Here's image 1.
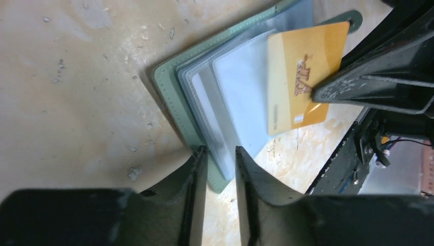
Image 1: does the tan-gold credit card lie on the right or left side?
right
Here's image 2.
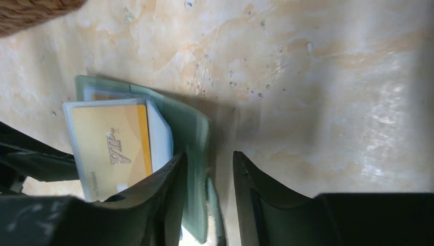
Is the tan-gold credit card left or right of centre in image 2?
left
